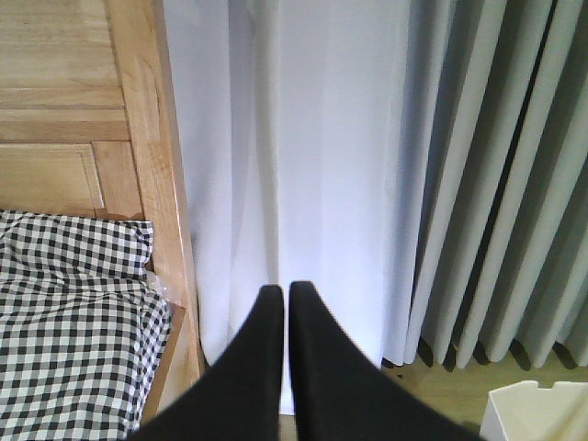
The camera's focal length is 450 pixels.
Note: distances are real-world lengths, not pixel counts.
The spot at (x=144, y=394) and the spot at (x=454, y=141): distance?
0.729 meters.
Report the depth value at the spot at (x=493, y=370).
1.271 meters.
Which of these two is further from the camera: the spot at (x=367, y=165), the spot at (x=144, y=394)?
The spot at (x=367, y=165).
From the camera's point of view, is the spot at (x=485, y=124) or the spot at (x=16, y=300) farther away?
The spot at (x=485, y=124).
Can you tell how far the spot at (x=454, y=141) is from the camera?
0.927 meters.
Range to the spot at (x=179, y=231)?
0.815 meters.
